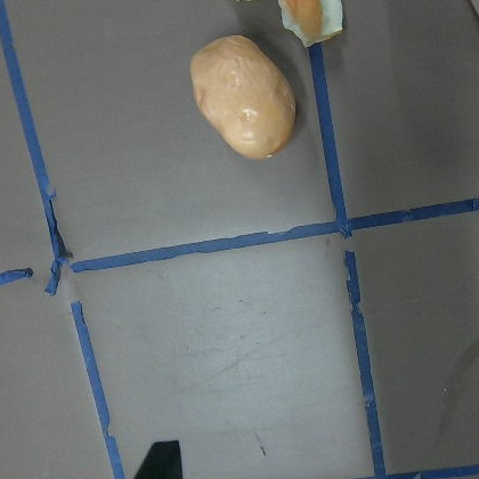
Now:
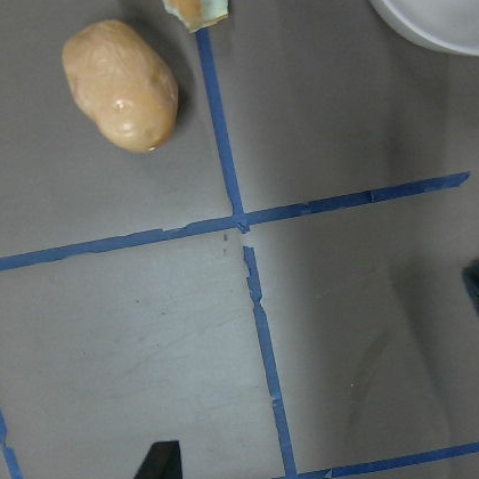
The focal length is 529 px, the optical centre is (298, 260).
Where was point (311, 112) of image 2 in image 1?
[417, 122]
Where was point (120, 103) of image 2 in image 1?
[247, 112]
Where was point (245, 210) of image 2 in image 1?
[348, 215]
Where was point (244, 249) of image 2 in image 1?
[345, 253]
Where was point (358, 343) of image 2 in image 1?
[452, 349]
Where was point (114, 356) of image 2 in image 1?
[216, 352]
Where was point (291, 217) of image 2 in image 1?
[392, 223]
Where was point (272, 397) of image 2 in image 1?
[365, 398]
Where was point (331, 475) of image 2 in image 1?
[419, 477]
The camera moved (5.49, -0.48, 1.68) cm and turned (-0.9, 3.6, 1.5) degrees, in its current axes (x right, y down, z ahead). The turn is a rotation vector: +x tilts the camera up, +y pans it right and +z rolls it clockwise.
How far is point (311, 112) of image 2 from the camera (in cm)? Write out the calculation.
Match in image 1: (417, 122)
Lens distortion: small
Without the rotation = (417, 122) rotated by (0.9, -3.6, -1.5) degrees = (379, 112)
Shift in x = 379 − 311 = 68 px
Pixels from centre = 379 − 298 = 81 px
Depth = (focal length × move right − pixels from centre × move ahead) ÷ shift = (529 × 5.49 − 81 × 1.68) ÷ 68 = (2904.21 − 136.08) ÷ 68 = 2768.13 ÷ 68 = 40.7 cm
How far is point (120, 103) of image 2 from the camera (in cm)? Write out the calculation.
Match in image 1: (247, 112)
Lens distortion: small
Without the rotation = (247, 112) rotated by (0.9, -3.6, -1.5) degrees = (209, 104)
Shift in x = 209 − 120 = 89 px
Pixels from centre = 209 − 298 = -89 px
Depth = (focal length × move right − pixels from centre × move ahead) ÷ shift = (529 × 5.49 − (-89) × 1.68) ÷ 89 = (2904.21 − (-149.52)) ÷ 89 = 3053.73 ÷ 89 = 34.3 cm
